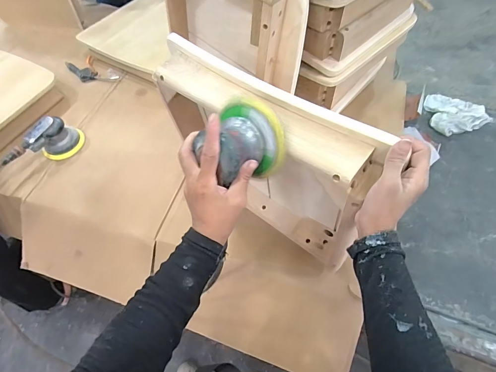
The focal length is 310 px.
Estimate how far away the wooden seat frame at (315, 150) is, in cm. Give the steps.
Endpoints: (155, 71), (379, 175)
True span ~ 44.9 cm
Span in the image = sqrt((379 - 155)**2 + (175 - 71)**2) = 247 px
Distance = focal length * true span / span in the image = 310 * 44.9 / 247 = 56.4 cm
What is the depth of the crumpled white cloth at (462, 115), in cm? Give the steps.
Endpoints: (423, 104), (492, 121)
True span ~ 21.3 cm
Span in the image = sqrt((492 - 423)**2 + (121 - 104)**2) = 71 px
Distance = focal length * true span / span in the image = 310 * 21.3 / 71 = 93.0 cm
